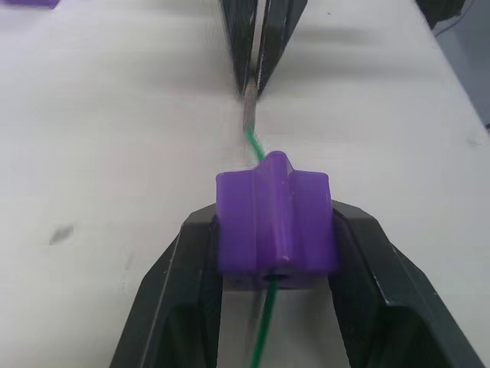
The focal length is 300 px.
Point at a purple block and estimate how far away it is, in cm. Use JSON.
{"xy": [274, 211], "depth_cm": 7.4}
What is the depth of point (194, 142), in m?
0.115
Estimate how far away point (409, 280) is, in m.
0.060
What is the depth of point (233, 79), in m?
0.133
